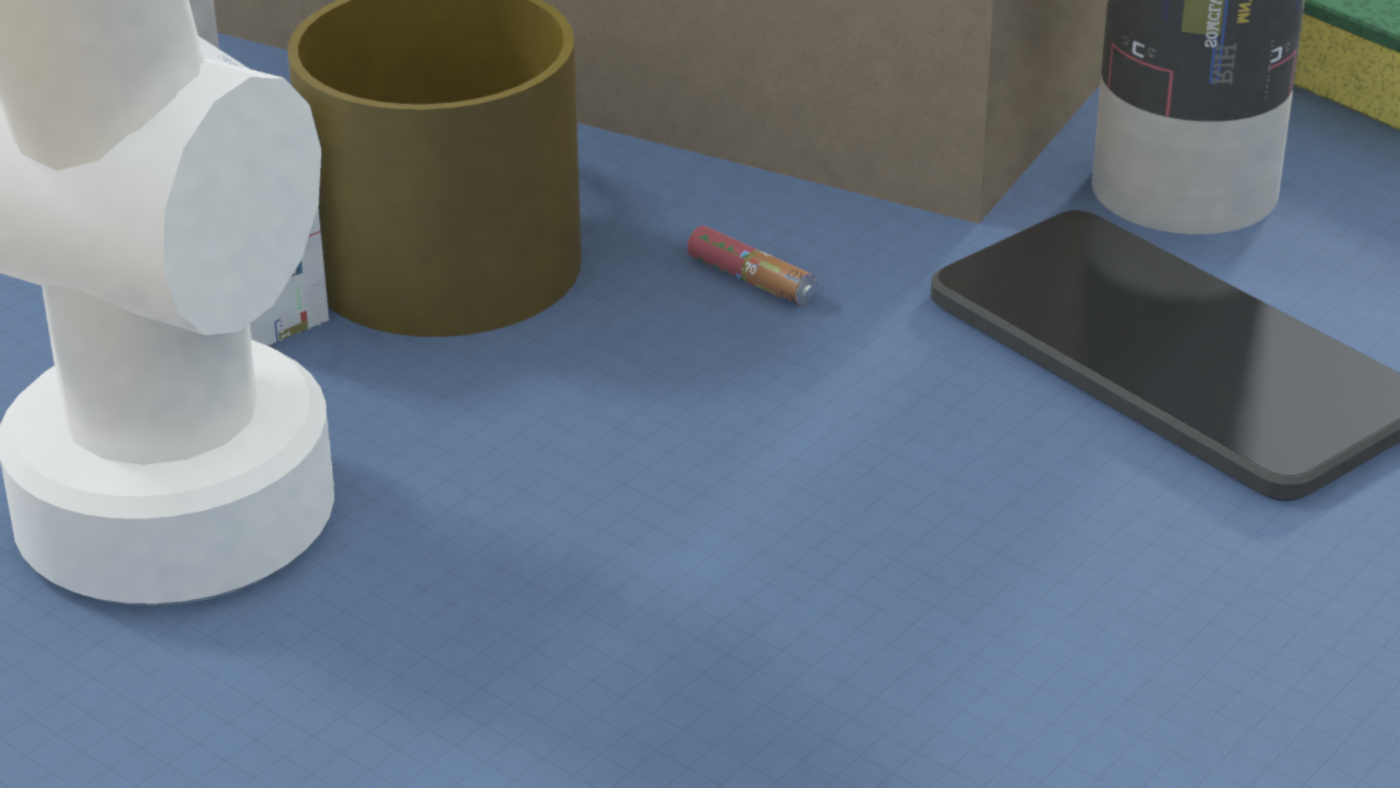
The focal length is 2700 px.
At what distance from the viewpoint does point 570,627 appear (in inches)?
27.09

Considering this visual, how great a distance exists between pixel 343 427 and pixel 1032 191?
9.75 inches

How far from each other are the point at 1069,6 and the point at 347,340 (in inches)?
10.39

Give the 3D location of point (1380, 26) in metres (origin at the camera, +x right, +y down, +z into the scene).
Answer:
(0.226, -0.122, 0.896)

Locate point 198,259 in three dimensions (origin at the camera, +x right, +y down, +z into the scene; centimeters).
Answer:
(-12.0, -3.2, 64.4)

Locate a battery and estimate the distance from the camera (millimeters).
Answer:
(752,265), 819 millimeters

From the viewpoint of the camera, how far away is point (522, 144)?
30.63 inches

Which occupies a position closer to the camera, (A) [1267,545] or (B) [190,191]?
(B) [190,191]

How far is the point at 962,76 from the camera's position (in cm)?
83.2

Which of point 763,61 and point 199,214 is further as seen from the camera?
point 763,61

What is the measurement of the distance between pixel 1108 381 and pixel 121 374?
0.908 ft

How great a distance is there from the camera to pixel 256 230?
0.663 metres

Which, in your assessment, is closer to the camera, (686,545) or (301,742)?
(301,742)

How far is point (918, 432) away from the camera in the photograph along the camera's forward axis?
29.91 inches

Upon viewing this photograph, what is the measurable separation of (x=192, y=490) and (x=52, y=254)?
7.1 cm

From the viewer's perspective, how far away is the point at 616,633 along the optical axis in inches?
27.00

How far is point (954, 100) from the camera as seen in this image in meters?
0.837

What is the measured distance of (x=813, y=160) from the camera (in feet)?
2.869
